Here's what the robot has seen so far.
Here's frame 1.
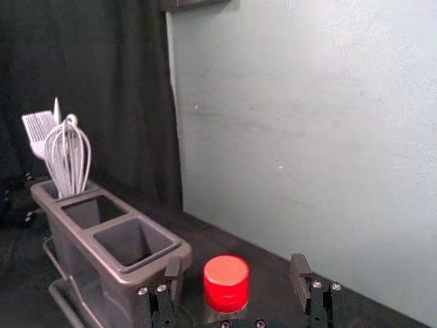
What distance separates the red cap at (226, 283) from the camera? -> ~16.0 centimetres
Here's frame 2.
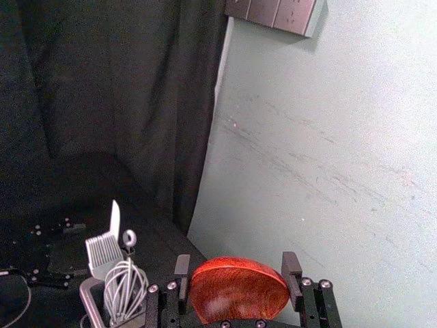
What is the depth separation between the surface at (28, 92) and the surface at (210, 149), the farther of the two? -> ~30.6 centimetres
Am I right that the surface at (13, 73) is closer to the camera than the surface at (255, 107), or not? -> Yes
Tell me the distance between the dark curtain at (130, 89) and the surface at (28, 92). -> ~25.3 centimetres
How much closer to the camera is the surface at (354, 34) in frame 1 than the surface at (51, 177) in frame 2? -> 18.2 centimetres
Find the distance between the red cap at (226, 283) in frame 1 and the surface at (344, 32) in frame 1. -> ~59.3 centimetres
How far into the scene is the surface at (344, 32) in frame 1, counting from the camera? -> ~56.2 centimetres
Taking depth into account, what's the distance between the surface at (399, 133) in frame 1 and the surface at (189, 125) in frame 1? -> ~61.8 centimetres
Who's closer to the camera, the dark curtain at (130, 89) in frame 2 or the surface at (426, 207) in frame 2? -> The surface at (426, 207) in frame 2
